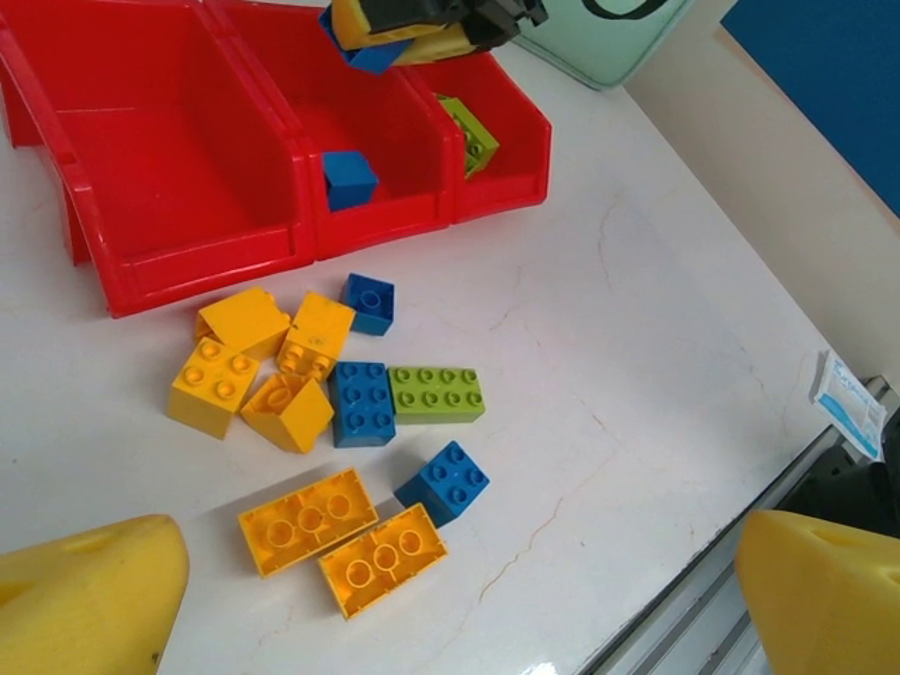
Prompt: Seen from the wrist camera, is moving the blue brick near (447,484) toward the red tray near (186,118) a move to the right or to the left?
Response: left

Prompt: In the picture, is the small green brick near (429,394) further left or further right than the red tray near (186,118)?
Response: right

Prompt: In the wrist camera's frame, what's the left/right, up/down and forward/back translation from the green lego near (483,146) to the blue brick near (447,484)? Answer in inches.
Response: left 1.2 inches, down 9.8 inches, back 7.7 inches

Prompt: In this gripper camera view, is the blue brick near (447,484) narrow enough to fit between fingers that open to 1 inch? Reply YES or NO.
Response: NO

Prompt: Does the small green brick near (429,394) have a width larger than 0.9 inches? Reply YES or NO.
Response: YES

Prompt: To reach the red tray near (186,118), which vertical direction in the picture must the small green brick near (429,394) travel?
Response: up

